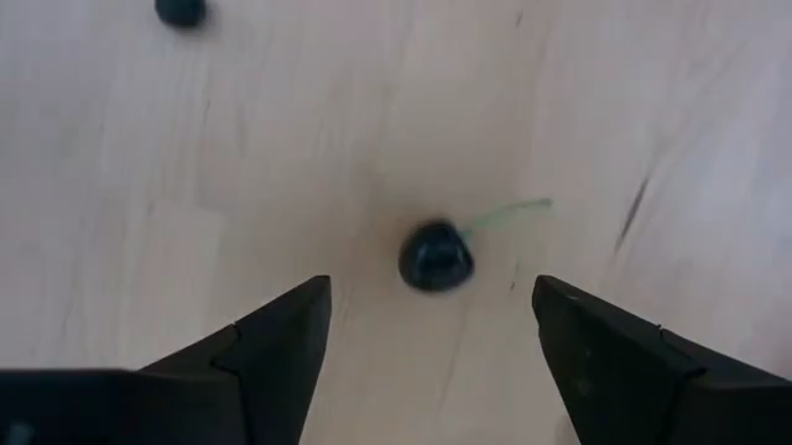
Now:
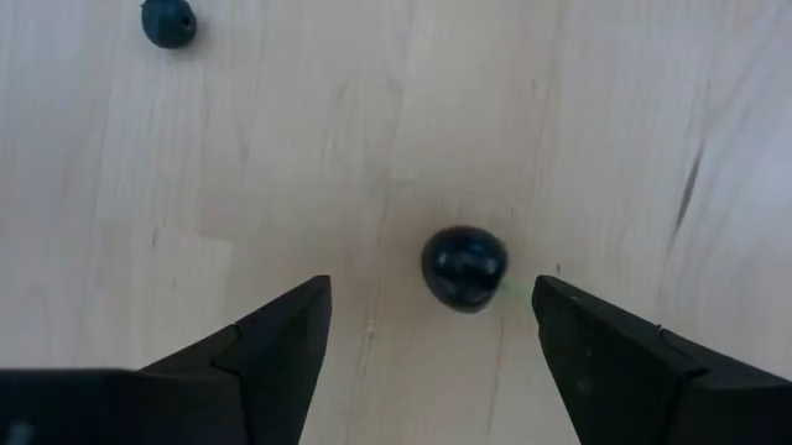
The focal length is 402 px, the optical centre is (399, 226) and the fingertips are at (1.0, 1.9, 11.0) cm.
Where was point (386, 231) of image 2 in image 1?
[368, 222]
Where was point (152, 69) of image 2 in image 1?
[159, 46]
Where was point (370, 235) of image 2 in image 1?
[353, 224]
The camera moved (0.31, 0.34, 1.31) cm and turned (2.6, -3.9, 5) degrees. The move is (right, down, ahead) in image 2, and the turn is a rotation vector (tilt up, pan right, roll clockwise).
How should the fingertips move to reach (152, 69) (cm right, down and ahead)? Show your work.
Match in image 1: (159, 46)
Lens distortion: small
Corrected for the turn = (159, 46) rotated by (-2.6, 3.9, -5) degrees = (185, 93)
Disparity in x = 185 − 152 = 33 px
Pixels from centre = 185 − 399 = -214 px
Depth = (focal length × move right − pixels from centre × move ahead) / disparity = (402 × 0.31 − (-214) × 1.31) / 33 = (124.62 − (-280.34)) / 33 = 404.96 / 33 = 12.3 cm
Right of the camera = (x − centre x) × depth / focal length = (152 − 399) × 12.3 / 402 = -7.6 cm
Down from the camera = (y − centre y) × depth / focal length = (69 − 226) × 12.3 / 402 = -4.8 cm
Offset = (right, down, depth) − fingertips = (-7.6, -4.8, 12.3) − (1.0, 1.9, 11.0) = (-8.6, -6.7, 1.3) cm
Would the fingertips close on that exact spot? no
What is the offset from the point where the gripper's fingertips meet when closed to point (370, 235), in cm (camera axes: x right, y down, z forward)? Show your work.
Match in image 1: (353, 224)
Lens distortion: small
Corrected for the turn = (353, 224) rotated by (-2.6, 3.9, -5) degrees = (381, 245)
Disparity in x = 381 − 370 = 11 px
Pixels from centre = 381 − 399 = -18 px
Depth = (focal length × move right − pixels from centre × move ahead) / disparity = (402 × 0.31 − (-18) × 1.31) / 11 = (124.62 − (-23.58)) / 11 = 148.2 / 11 = 13.5 cm
Right of the camera = (x − centre x) × depth / focal length = (370 − 399) × 13.5 / 402 = -1.0 cm
Down from the camera = (y − centre y) × depth / focal length = (235 − 226) × 13.5 / 402 = 0.3 cm
Offset = (right, down, depth) − fingertips = (-1.0, 0.3, 13.5) − (1.0, 1.9, 11.0) = (-2.0, -1.6, 2.5) cm
Would the fingertips close on that exact spot? no
